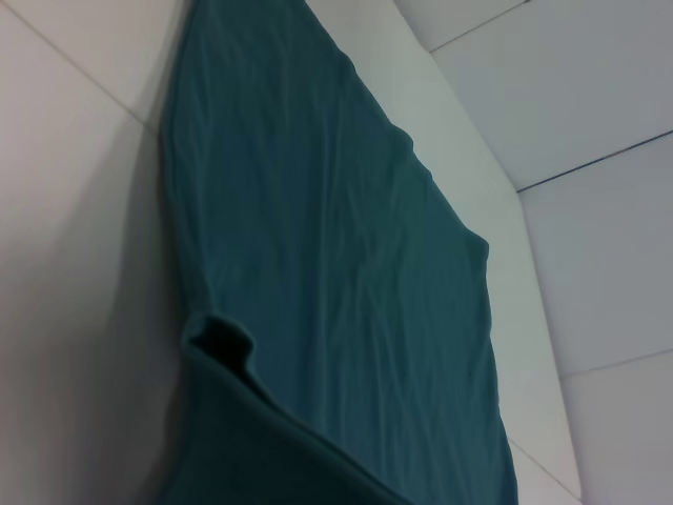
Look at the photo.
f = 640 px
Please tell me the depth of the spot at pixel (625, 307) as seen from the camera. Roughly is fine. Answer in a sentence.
I'd estimate 39 in.

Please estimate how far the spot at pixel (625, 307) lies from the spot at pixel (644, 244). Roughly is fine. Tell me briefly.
Estimated: 4 in.

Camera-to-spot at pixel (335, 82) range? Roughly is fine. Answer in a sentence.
That's 24 in.

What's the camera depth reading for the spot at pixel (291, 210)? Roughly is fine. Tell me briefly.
Roughly 18 in from the viewpoint.

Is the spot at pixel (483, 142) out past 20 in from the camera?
yes

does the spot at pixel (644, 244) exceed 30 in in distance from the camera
yes

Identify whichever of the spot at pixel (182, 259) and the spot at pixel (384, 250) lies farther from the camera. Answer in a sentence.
The more distant is the spot at pixel (384, 250).

